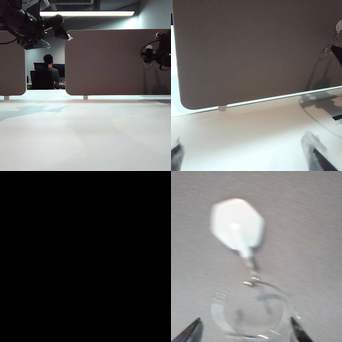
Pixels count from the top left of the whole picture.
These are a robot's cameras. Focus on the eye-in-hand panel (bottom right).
How far apart are the fingertips and the hook at (238,224)?

57 millimeters

How much more forward travel do the fingers need to be level with the earring at (253,310)?

25 millimeters

